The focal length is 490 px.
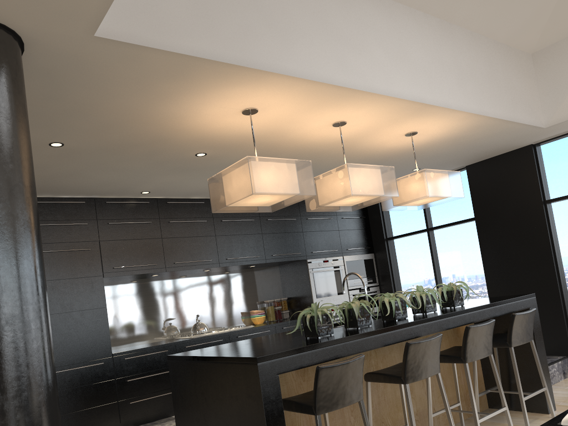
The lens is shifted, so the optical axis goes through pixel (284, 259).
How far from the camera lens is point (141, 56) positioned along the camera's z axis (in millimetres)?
2604

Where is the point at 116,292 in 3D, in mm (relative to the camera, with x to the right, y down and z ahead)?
(-2051, 401, 6006)

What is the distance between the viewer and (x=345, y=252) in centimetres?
750

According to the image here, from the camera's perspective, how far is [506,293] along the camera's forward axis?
20.3ft

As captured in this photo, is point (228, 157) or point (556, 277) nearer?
point (228, 157)

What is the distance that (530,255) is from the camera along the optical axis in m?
5.92

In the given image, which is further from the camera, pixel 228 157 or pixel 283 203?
pixel 228 157

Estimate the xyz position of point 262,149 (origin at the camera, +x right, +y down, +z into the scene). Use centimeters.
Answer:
(-20, -102, 452)

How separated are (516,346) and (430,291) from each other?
91 cm

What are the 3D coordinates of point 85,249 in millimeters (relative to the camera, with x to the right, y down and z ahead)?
(-2093, -106, 5169)

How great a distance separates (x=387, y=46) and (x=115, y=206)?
10.9 ft

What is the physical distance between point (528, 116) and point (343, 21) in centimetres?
258

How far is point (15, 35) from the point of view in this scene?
7.39 ft

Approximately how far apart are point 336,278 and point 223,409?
4.55m

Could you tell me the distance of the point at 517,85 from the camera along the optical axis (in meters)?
4.95

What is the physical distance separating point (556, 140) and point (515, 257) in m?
1.43

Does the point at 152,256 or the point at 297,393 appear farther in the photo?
the point at 152,256

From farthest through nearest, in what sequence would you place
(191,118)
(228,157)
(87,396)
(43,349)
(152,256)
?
1. (152,256)
2. (87,396)
3. (228,157)
4. (191,118)
5. (43,349)

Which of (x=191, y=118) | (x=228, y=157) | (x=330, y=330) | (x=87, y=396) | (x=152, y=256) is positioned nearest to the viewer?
(x=330, y=330)

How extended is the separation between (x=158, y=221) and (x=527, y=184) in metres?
4.42

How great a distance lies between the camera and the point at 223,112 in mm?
3524

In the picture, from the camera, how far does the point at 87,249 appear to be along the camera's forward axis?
17.1 ft

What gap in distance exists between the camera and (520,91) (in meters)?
4.97
